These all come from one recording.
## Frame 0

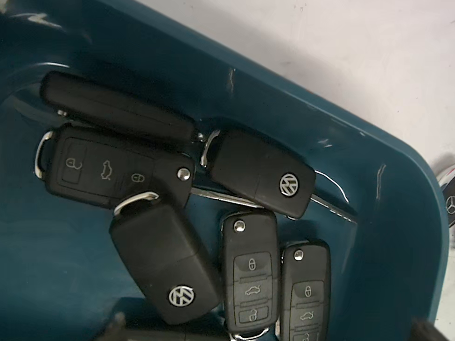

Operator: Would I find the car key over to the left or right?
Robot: Left
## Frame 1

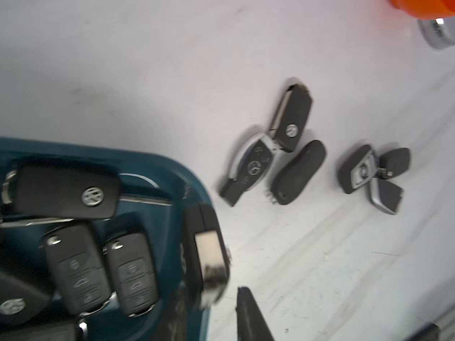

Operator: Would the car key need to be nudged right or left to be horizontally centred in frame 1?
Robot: Right
